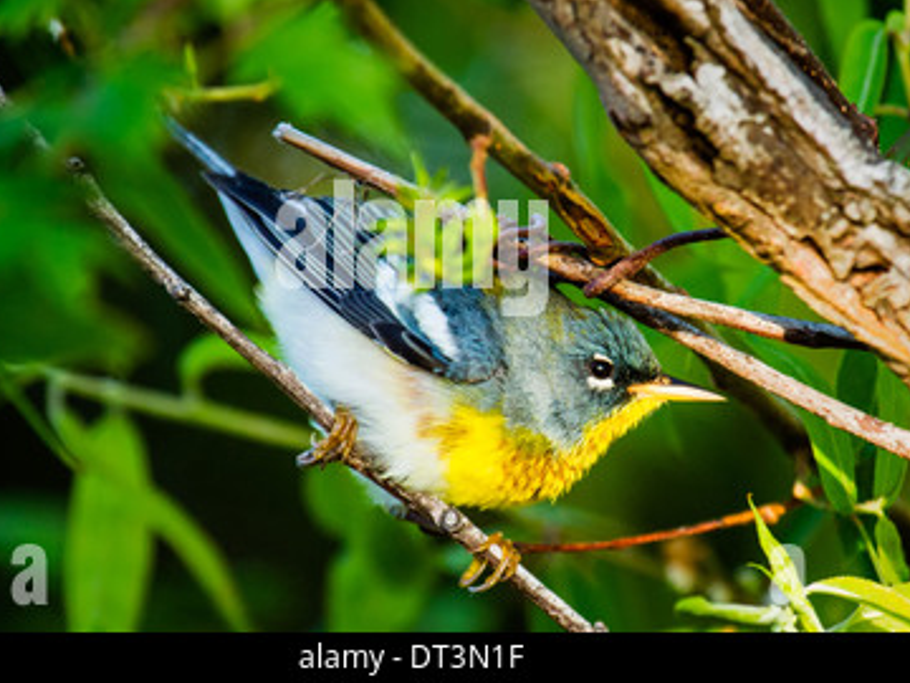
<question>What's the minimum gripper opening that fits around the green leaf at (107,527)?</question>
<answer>0.6 inches</answer>
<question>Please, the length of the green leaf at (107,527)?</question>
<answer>1.5 inches</answer>
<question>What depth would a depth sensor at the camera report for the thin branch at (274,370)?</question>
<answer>10.5 inches</answer>
